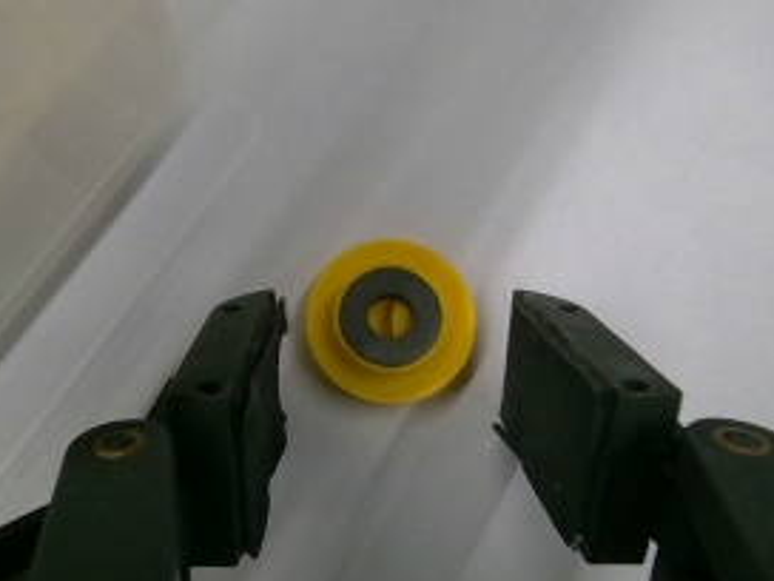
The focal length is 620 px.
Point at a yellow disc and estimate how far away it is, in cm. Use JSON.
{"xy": [379, 383], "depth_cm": 10.8}
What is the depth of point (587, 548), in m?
0.079
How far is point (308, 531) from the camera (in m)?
0.106
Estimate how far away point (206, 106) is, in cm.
12.5
